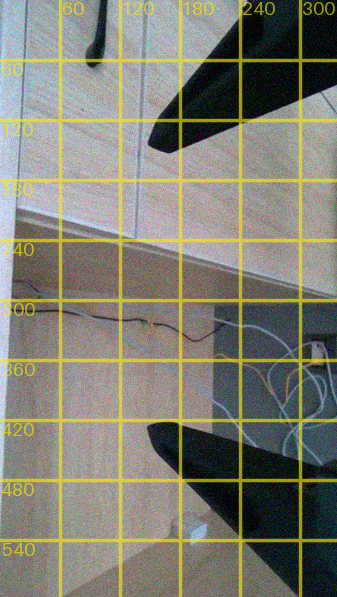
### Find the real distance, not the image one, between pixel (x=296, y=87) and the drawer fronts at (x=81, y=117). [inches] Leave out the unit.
11.0

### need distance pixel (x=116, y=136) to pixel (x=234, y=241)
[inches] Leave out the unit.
9.1

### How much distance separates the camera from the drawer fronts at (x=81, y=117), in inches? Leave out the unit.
12.9

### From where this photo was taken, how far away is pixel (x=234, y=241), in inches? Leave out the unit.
20.3

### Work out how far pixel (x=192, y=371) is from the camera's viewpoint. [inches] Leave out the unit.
48.8

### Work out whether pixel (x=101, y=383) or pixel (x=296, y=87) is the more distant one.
pixel (x=101, y=383)

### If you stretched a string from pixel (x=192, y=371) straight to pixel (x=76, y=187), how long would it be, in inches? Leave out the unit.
39.1

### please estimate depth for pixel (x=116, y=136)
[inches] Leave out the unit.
14.0

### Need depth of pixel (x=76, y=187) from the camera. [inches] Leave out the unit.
12.7

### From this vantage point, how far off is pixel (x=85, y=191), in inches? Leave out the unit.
12.9

